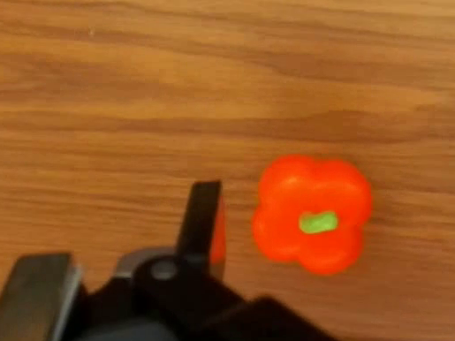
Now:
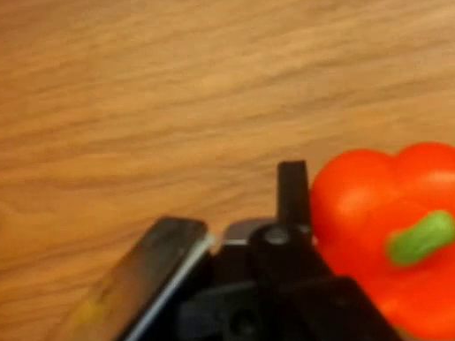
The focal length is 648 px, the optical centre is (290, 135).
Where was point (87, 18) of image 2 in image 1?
out of view
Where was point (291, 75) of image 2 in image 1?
[100, 6]
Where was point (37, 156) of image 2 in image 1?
out of view
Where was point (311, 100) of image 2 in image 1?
[111, 32]
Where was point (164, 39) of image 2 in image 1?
out of view
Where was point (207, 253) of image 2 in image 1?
on the gripper
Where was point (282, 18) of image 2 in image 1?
out of view
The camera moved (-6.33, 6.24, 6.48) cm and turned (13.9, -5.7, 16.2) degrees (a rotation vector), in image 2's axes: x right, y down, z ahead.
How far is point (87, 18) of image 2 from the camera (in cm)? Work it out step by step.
In image 1: out of view, so can't triangulate
Depth by eye ≈ 27.9 cm
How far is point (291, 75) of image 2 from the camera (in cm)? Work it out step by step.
In image 1: (100, 6)
Lens distortion: small
Without the rotation = (100, 6) rotated by (-13.9, 5.7, -16.2) degrees = (164, 211)
Disparity in y = 211 − 75 = 136 px
Pixels from centre = 211 − 135 = 76 px
Depth = (focal length × move down − pixels from centre × move ahead) / disparity = (648 × 6.24 − 76 × 6.48) / 136 = (4043.52 − 492.48) / 136 = 3551.04 / 136 = 26.1 cm
